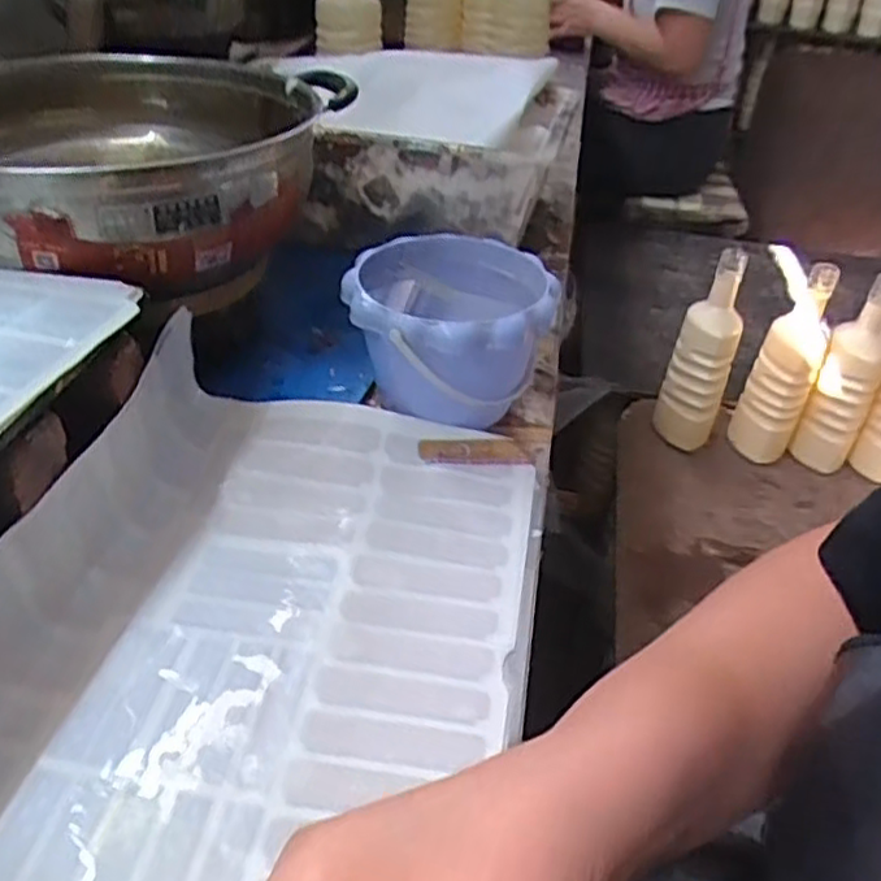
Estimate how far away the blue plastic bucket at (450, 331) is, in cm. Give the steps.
Opposite edges: (340, 296), (561, 296)
Actual size: about 16.7 cm
Size in pixels = 561 - 340 = 221 px
Focal length: about 800 px
Distance = focal length * actual size / size in pixels = 800 * 16.7 / 221 = 60.5 cm
